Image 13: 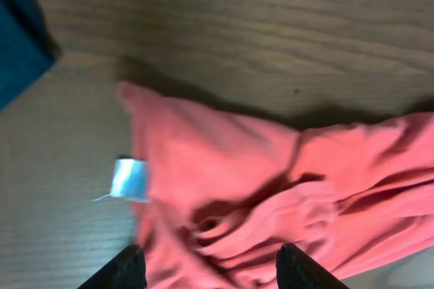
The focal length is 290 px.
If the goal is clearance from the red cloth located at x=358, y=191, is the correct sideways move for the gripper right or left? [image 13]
Left
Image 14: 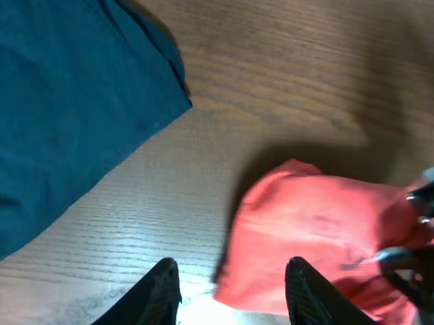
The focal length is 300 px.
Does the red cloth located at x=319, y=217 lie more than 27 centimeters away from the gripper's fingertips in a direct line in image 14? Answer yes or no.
No
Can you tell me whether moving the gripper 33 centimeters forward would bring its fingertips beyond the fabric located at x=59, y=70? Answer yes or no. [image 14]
Yes
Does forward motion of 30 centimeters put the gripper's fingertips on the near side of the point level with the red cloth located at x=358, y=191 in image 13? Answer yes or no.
No
